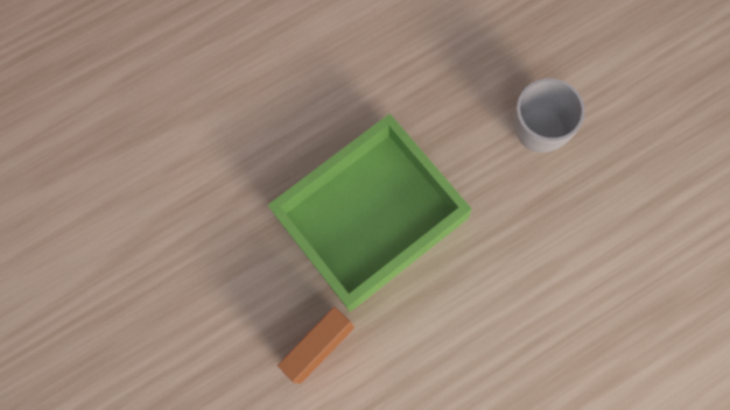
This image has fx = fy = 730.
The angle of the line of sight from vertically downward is 15°.
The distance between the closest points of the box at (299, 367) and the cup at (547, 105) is 7.7 inches.
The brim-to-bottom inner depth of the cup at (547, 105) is 1.7 inches.
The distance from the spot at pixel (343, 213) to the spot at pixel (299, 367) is 5.1 inches.
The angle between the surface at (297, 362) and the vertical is 90°.
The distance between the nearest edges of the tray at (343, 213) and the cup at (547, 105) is 2.7 inches.
